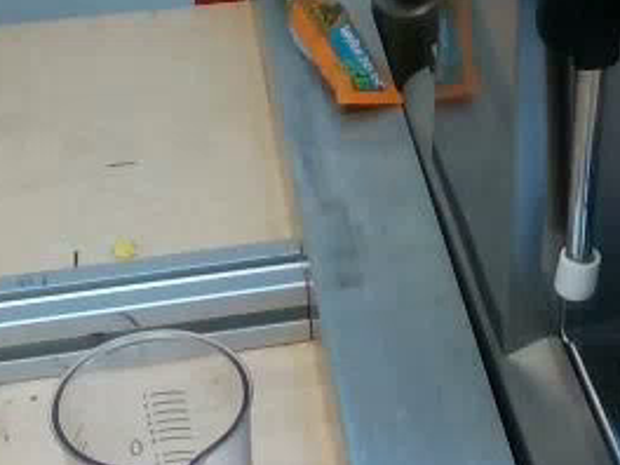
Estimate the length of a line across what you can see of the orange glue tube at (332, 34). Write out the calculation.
Real span ≈ 2.4 cm
Edges: (303, 53), (350, 23)
Apparent span = √((350 − 303)² + (53 − 23)²) = 56 px
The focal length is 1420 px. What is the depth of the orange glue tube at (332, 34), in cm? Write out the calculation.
Depth = focal length × real span / apparent span = 1420 × 2.4 / 56 = 60.9 cm
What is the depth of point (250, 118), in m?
0.671
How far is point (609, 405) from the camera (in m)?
0.441
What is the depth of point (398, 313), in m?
0.486
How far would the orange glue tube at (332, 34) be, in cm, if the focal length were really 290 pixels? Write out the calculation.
Depth = focal length × real span / apparent span = 290 × 2.4 / 56 = 12.4 cm
